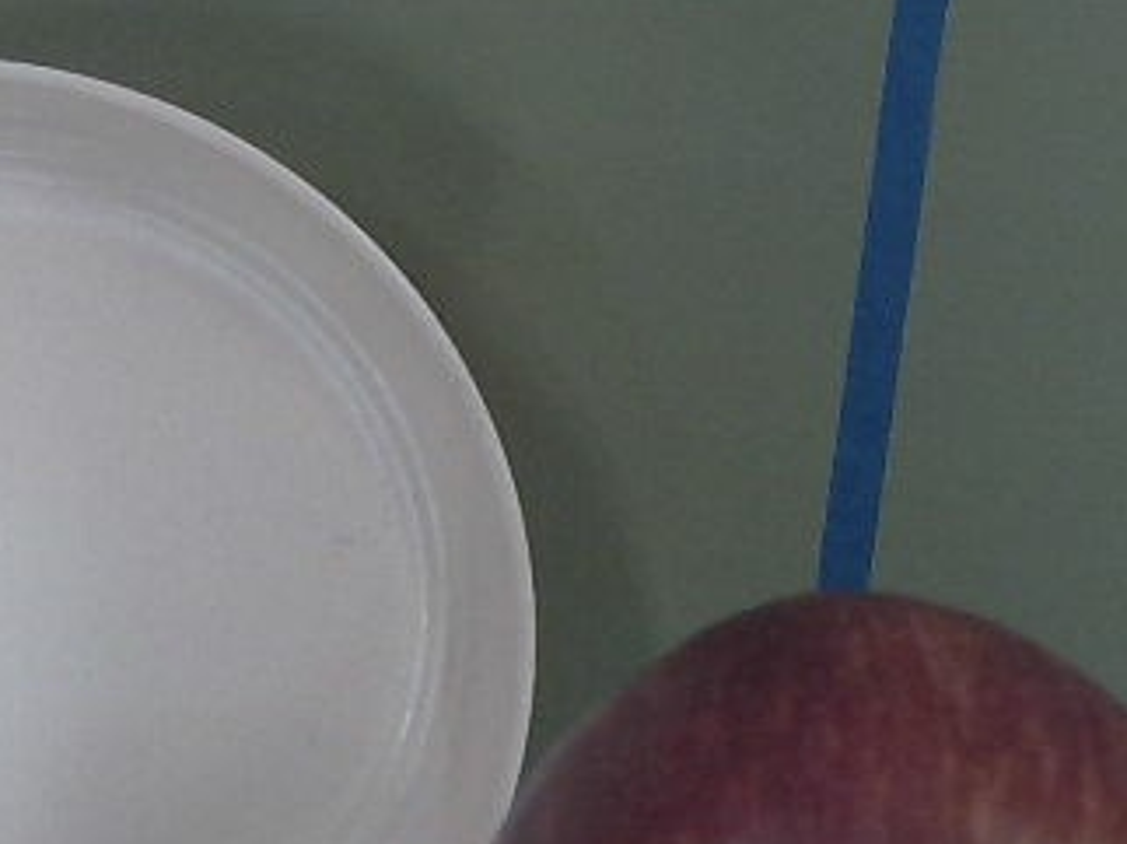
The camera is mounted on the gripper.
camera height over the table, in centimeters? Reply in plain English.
The lens's height over the table is 31.2 cm.
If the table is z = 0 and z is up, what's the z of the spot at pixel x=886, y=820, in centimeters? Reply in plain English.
Relative to the table, the height of the spot at pixel x=886, y=820 is 16.7 cm.
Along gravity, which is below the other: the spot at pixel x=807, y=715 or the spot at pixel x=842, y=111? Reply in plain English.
The one that's lower is the spot at pixel x=842, y=111.
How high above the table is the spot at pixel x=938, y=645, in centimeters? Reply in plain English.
Relative to the table, the height of the spot at pixel x=938, y=645 is 14.9 cm.
